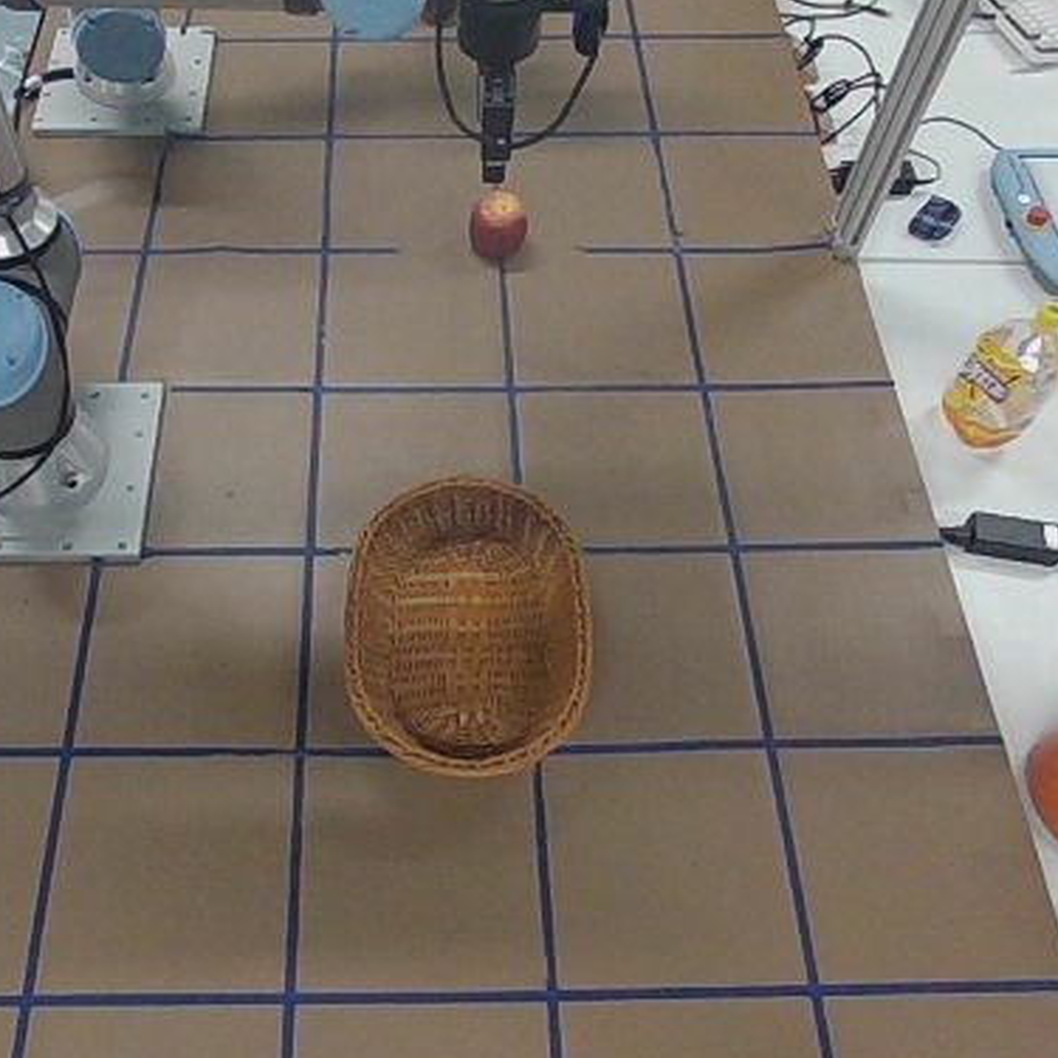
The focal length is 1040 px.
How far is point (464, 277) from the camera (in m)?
1.402
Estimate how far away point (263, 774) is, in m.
1.054
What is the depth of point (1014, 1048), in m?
0.918
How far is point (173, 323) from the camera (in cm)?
135.3
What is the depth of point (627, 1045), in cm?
92.6
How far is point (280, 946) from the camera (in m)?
0.970
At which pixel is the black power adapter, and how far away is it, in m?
(1028, 540), 1.254 m
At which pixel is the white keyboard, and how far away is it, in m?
(1042, 40), 1.717 m
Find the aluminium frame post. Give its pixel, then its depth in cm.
(938, 43), 113.8 cm
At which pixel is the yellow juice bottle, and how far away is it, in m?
(1014, 368), 1.249 m
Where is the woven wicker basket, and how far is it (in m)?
(469, 636), 1.106 m
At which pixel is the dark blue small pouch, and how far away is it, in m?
(932, 224), 1.520 m
